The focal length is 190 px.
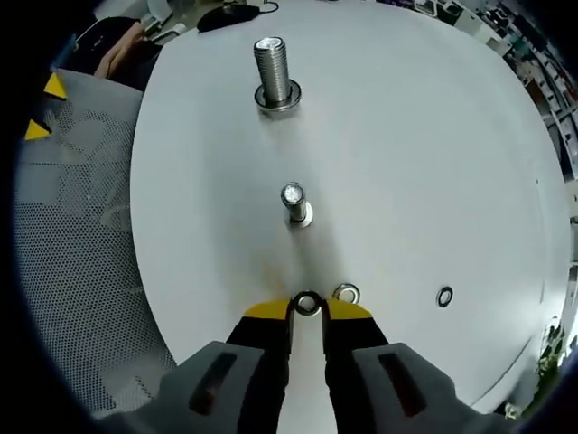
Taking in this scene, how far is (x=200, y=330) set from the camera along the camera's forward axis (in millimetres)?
122

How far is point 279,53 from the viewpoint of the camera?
8.1cm

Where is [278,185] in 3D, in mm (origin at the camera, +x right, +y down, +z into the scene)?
(-16, -22, 134)

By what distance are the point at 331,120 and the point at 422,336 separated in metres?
0.201

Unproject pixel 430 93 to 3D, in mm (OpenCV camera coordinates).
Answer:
(147, -141, 146)

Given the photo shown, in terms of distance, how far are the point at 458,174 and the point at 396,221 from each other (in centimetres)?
9.1

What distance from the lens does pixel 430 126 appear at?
0.140 meters

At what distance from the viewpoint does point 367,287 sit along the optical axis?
0.124 m

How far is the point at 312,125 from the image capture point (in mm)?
139

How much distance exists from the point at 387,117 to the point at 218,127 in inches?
5.86

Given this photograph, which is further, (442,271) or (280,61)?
(442,271)

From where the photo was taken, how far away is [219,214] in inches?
5.19

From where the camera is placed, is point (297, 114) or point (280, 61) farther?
point (297, 114)

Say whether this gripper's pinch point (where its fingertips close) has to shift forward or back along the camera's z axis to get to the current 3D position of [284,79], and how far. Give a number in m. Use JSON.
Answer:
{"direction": "back", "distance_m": 0.024}

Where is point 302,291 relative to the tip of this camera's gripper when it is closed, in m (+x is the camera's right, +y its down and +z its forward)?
(-0.011, -0.005, -0.003)

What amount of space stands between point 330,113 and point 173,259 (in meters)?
0.176

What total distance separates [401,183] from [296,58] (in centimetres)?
16.7

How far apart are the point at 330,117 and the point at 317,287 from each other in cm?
13.1

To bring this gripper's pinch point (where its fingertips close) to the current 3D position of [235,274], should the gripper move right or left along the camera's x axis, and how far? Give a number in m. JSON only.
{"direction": "left", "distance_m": 0.058}

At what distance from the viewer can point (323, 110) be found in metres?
0.141

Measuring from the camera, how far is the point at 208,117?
0.143 meters

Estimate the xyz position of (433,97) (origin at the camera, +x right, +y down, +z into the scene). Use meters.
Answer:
(0.149, -0.136, 0.145)

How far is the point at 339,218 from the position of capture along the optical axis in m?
0.130

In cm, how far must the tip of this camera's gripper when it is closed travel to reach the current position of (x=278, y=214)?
6.3
